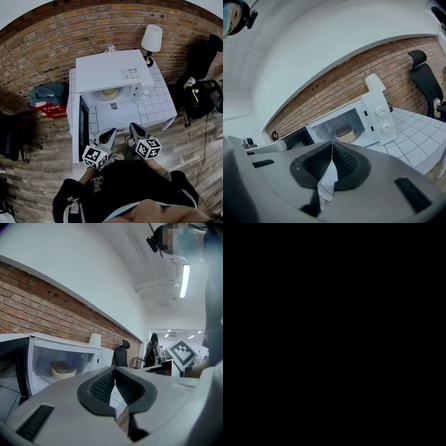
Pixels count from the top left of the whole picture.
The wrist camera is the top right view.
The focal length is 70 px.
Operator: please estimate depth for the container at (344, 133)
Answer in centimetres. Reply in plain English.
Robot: The container at (344, 133) lies at roughly 38.7 centimetres from the camera.
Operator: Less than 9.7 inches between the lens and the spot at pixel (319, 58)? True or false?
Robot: False
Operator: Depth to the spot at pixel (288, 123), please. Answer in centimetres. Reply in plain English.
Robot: The spot at pixel (288, 123) sits 109.2 centimetres from the camera.
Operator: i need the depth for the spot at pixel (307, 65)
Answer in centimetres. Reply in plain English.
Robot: The camera sees the spot at pixel (307, 65) at a depth of 64.1 centimetres.
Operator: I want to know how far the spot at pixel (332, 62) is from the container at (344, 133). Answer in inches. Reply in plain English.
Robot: The actual distance between the spot at pixel (332, 62) and the container at (344, 133) is close to 25.9 inches.
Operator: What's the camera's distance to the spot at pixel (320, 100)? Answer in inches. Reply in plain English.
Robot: The spot at pixel (320, 100) has a depth from the camera of 32.6 inches.
